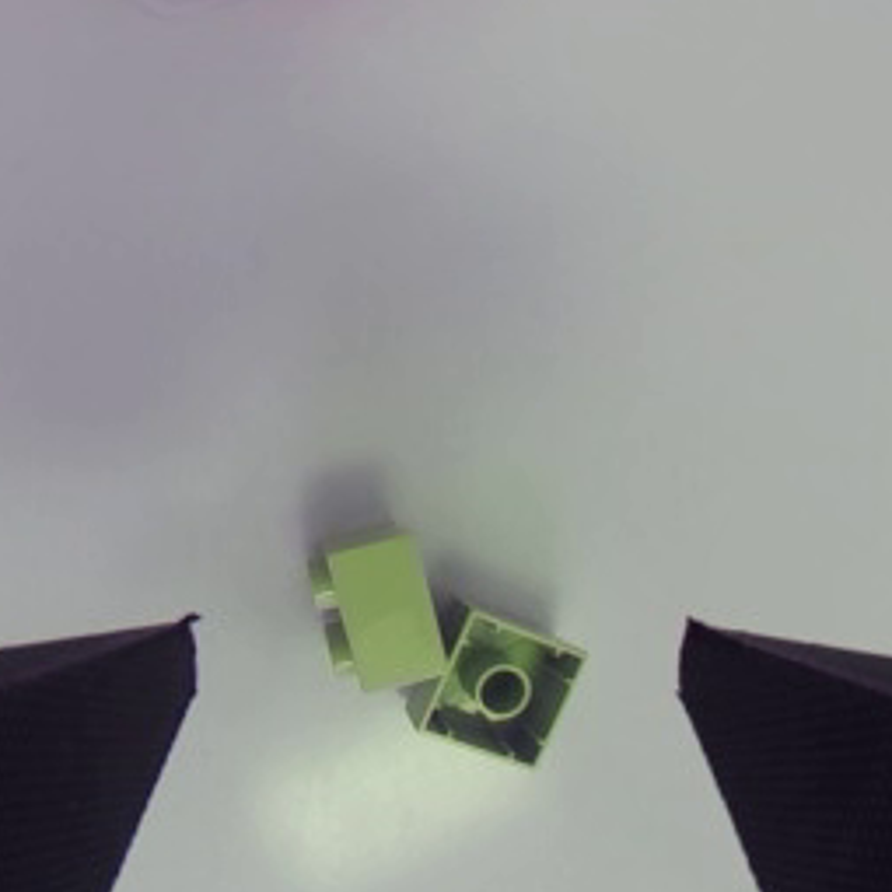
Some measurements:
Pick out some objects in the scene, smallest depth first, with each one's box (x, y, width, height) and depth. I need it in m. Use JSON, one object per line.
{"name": "green toy brick", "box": [311, 532, 137, 157], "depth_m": 0.163}
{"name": "green toy brick", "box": [409, 609, 179, 157], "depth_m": 0.183}

